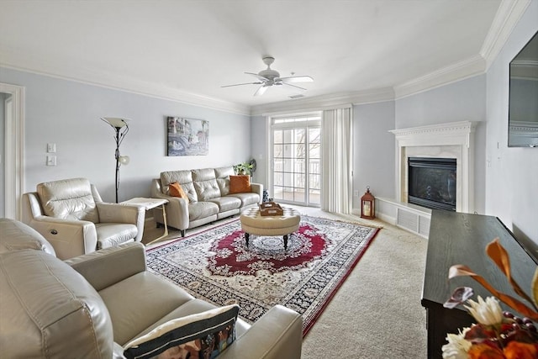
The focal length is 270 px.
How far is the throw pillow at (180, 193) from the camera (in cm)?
426.6
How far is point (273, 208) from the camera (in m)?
3.500
